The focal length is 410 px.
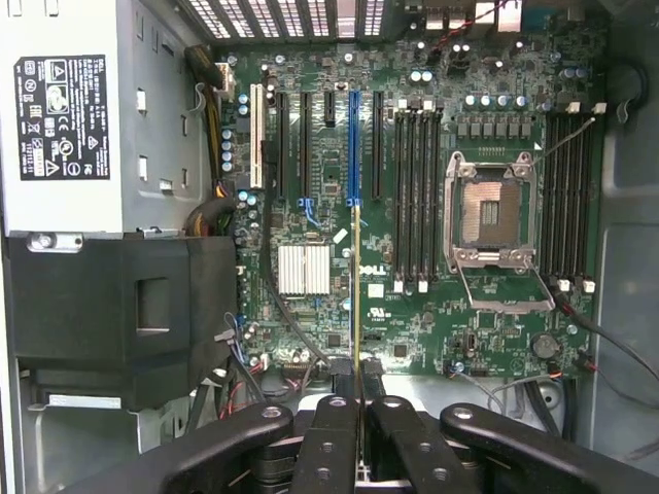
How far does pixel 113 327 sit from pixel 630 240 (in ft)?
1.18

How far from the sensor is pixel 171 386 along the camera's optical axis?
0.24m

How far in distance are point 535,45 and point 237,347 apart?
33.6cm

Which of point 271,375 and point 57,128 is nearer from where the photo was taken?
point 57,128

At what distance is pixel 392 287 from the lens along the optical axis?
0.35 m

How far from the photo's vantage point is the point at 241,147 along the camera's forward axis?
0.35 meters

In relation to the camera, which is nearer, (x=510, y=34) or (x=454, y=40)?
(x=510, y=34)

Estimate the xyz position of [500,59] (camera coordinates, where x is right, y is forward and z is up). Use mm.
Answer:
(144, 335, 161)

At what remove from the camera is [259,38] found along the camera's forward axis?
0.34 meters

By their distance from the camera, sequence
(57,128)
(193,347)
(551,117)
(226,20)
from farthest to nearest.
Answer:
(551,117) → (226,20) → (193,347) → (57,128)

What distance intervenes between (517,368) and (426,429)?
303 mm

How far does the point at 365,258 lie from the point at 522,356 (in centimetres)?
16.3

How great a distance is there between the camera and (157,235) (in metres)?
0.25

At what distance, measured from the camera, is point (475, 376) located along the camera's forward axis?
13.91 inches

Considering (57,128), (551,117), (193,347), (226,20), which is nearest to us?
(57,128)

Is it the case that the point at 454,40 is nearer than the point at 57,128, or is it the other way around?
the point at 57,128

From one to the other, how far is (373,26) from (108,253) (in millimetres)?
254

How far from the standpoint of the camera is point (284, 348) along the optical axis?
364 mm

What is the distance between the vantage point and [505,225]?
342 mm

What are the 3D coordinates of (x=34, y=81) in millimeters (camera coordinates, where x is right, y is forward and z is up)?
(-155, 211, 90)

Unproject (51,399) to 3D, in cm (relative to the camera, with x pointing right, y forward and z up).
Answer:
(-16.3, 23.7, -8.7)

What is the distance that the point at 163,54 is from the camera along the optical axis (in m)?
0.26

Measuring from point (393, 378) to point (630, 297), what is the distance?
19.9 centimetres
